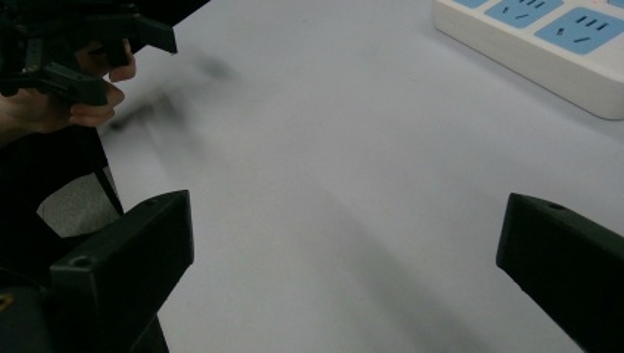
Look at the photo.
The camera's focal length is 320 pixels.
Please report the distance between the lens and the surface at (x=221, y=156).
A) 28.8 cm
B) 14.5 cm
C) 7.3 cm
A) 28.8 cm
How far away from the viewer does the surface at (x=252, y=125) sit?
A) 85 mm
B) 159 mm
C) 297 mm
C) 297 mm
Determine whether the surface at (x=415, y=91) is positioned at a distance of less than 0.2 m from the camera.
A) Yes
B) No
B) No
